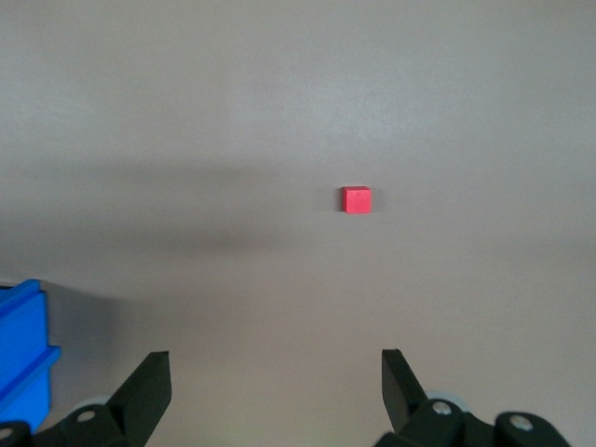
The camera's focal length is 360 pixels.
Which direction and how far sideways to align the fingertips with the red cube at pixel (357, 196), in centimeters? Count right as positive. 9.6
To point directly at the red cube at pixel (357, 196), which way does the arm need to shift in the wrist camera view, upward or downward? up
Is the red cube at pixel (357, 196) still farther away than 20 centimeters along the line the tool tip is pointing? Yes
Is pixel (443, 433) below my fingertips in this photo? Yes
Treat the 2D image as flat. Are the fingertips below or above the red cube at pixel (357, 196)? Below
